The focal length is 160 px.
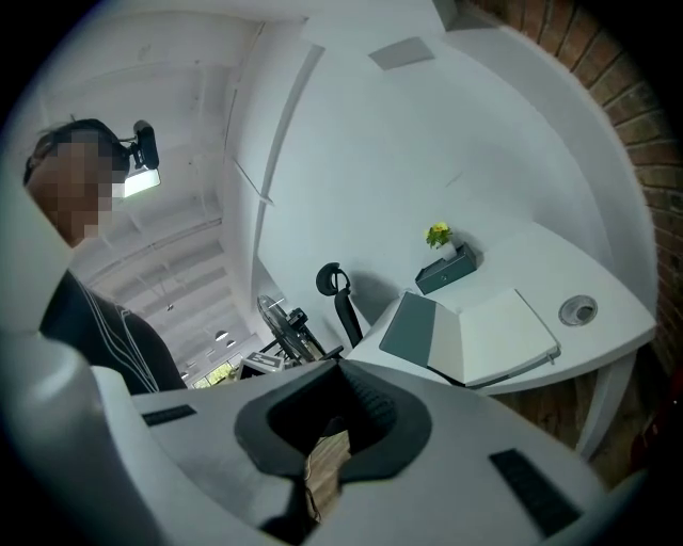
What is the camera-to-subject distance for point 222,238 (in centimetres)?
277.4

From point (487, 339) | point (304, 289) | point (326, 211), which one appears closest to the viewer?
point (487, 339)

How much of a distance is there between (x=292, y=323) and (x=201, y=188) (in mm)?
2425

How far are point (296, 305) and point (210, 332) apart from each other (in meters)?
4.667

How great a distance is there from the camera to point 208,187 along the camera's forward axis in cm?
187.1

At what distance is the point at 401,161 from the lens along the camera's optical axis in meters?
0.583

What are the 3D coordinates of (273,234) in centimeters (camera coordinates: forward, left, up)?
(146.9, 66.3, 37.5)

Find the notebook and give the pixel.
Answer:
(502,333)

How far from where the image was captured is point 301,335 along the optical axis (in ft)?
4.537

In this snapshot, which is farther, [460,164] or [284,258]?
[284,258]

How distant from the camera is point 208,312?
3.771 metres

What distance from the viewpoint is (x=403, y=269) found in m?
0.798

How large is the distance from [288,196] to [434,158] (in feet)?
3.235

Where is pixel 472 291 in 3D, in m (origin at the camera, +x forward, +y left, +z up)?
(0.427, -0.409, -0.060)

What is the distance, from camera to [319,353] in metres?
1.356

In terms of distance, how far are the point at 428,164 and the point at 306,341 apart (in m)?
1.506

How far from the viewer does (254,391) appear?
0.208 feet

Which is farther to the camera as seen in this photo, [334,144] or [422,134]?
[334,144]
